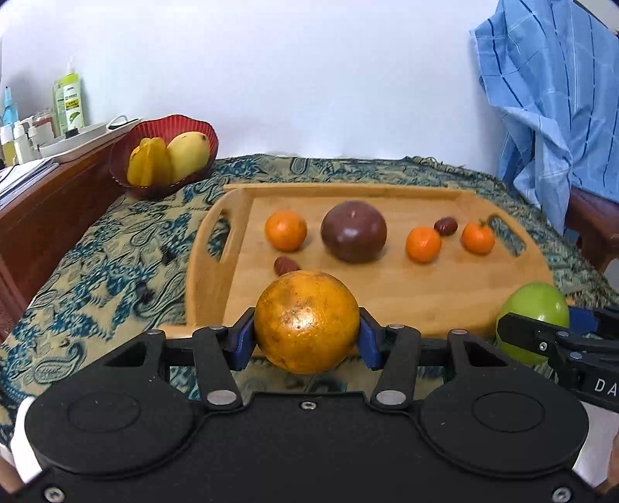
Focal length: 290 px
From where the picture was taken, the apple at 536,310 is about 13.6 cm away.
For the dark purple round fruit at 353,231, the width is 6.2 cm.
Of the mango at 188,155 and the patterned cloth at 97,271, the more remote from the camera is the mango.
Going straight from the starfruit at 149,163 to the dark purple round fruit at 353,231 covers 33.9 cm.
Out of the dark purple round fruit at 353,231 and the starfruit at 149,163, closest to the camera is the dark purple round fruit.
